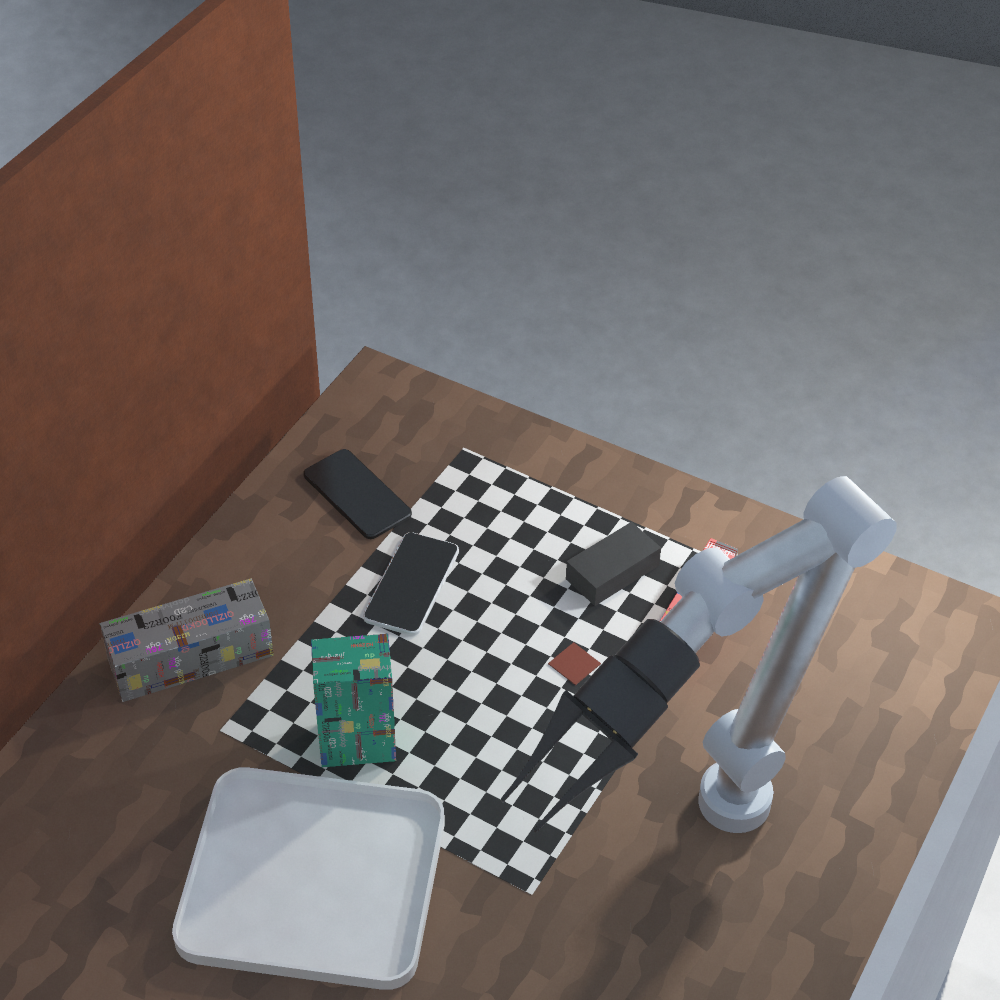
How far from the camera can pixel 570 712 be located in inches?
74.41

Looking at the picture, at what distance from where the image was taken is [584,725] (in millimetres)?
2229

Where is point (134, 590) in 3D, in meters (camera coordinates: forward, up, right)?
(2.539, -0.123, -0.496)

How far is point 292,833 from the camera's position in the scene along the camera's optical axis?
2.118 meters

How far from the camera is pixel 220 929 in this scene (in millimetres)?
2034

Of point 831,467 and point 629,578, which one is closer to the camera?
point 629,578

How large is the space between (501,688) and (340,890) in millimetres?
334

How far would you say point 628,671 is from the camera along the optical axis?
1892 mm

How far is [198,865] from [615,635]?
0.585 meters

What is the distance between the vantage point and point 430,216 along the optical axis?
13.868ft

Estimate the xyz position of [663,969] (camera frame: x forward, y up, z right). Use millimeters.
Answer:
(2012, -505, 176)

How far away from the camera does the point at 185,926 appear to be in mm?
2036

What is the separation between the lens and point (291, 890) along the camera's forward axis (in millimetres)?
2068

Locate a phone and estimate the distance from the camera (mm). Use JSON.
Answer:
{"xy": [411, 584], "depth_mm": 2364}

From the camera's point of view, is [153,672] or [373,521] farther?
[373,521]

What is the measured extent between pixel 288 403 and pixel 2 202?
0.819 m

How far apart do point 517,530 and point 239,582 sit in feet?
1.246

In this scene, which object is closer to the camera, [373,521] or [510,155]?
[373,521]
